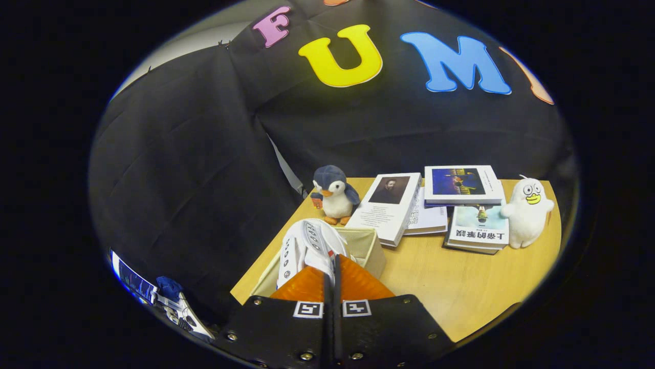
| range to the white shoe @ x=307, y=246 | 5.5 inches |
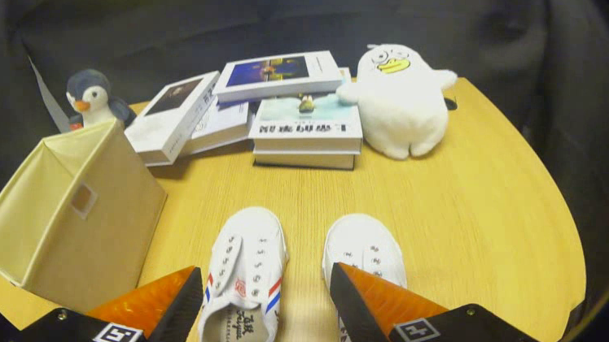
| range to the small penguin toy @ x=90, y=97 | 14.8 inches |
